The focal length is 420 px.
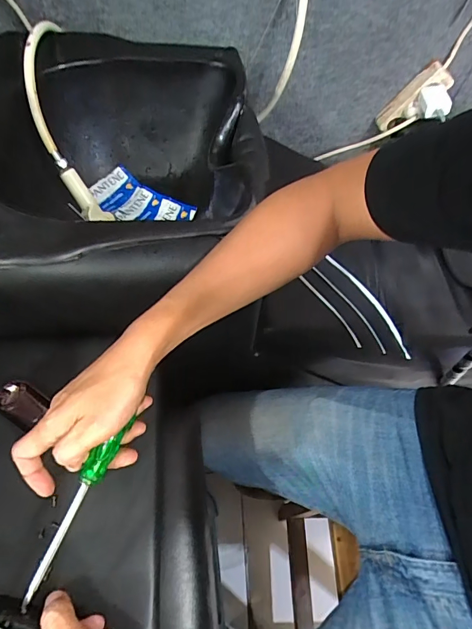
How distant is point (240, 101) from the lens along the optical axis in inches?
25.24

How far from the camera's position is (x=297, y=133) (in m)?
0.950

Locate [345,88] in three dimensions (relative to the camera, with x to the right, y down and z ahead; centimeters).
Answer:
(22.9, -47.2, 86.9)

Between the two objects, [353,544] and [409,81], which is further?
[409,81]

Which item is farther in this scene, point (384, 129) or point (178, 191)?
point (384, 129)

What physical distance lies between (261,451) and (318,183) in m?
0.379

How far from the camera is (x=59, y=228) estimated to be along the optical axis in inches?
18.59

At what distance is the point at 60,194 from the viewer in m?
0.644

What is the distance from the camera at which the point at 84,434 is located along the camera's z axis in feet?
1.092

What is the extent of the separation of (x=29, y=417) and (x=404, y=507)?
1.433 ft

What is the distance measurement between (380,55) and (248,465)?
79.8cm

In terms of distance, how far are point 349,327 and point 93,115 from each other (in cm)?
56.2

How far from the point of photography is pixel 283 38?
0.781m

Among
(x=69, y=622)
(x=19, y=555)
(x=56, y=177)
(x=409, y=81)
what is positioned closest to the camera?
(x=69, y=622)

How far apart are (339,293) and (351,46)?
48.9 centimetres

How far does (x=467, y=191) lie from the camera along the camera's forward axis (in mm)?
301

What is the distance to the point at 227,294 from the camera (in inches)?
15.70

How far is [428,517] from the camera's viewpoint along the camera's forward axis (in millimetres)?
454

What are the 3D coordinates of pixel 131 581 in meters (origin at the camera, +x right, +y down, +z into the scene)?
(-0.101, 0.259, 0.405)

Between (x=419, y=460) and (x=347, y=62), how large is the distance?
746mm

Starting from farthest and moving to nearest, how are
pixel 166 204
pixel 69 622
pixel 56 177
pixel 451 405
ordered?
pixel 166 204, pixel 56 177, pixel 451 405, pixel 69 622

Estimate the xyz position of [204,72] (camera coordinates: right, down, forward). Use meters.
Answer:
(-0.053, -0.403, 0.693)
